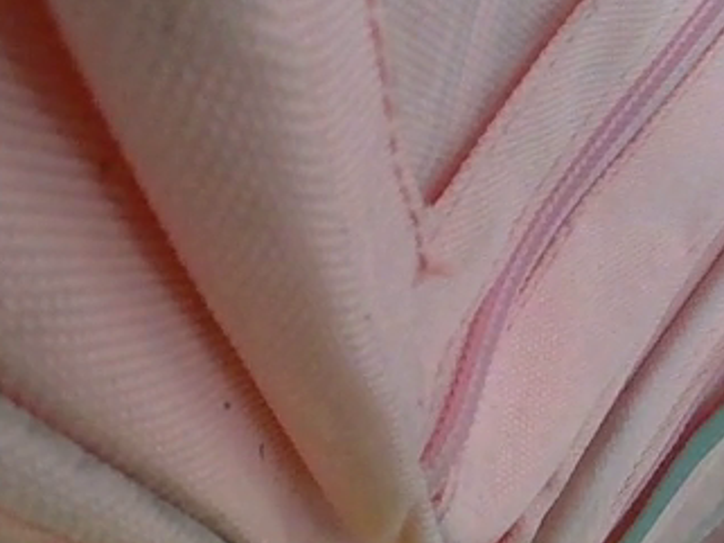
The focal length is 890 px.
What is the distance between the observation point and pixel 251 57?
0.202 ft

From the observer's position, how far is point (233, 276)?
77mm

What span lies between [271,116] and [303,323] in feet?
0.077

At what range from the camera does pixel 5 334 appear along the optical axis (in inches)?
2.31

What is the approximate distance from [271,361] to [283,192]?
0.069ft

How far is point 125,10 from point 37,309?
2.2cm

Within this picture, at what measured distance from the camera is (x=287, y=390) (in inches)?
3.52

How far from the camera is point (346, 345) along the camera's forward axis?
0.284ft

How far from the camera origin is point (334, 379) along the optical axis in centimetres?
8.9

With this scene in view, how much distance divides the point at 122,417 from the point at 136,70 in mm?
28

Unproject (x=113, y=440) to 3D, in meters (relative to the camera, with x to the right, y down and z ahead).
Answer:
(-0.020, 0.014, 0.069)

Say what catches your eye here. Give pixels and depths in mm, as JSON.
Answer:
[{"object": "bag", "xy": [98, 519], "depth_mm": 66}]

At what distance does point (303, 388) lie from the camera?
0.089m

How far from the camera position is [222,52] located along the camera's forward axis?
6.0 centimetres

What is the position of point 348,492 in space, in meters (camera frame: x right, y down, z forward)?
(-0.002, 0.026, 0.106)
